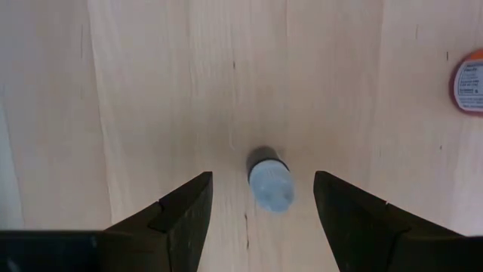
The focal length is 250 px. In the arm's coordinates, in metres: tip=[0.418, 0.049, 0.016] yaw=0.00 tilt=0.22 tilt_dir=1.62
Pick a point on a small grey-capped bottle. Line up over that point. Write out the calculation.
Small grey-capped bottle: at (270, 180)
Where the gripper would land: (266, 180)
Error right in the picture ≈ 0.001 m
Error up in the picture ≈ 0.004 m
Picture right, in the arm's axes = (cos(yaw), sin(yaw)) = (cos(0.00), sin(0.00)) = (1.000, 0.000)
Picture up, in the arm's axes = (-sin(yaw), cos(yaw)) = (0.000, 1.000)
Move = error right * picture right + error up * picture up = 0.001 * (1.000, 0.000) + 0.004 * (0.000, 1.000) = (0.001, 0.004) m
Target = tip + move = (0.418, 0.049) + (0.001, 0.004) = (0.419, 0.053) m
Distance to move = sqrt(0.001^2 + 0.004^2) = 0.004 m
Lined up before moving (within 0.02 m)? 0.004 < 0.02, so yes
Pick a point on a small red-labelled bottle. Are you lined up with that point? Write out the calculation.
Small red-labelled bottle: at (466, 78)
Where the gripper would land: (266, 180)
Error right in the picture ≈ 0.097 m
Error up in the picture ≈ 0.046 m
Picture right, in the arm's axes = (cos(yaw), sin(yaw)) = (cos(0.00), sin(0.00)) = (1.000, 0.000)
Picture up, in the arm's axes = (-sin(yaw), cos(yaw)) = (0.000, 1.000)
Move = error right * picture right + error up * picture up = 0.097 * (1.000, 0.000) + 0.046 * (0.000, 1.000) = (0.097, 0.046) m
Target = tip + move = (0.418, 0.049) + (0.097, 0.046) = (0.515, 0.095) m
Distance to move = sqrt(0.097^2 + 0.046^2) = 0.107 m
Lined up (within 0.02 m)? 0.107 >= 0.02, so no
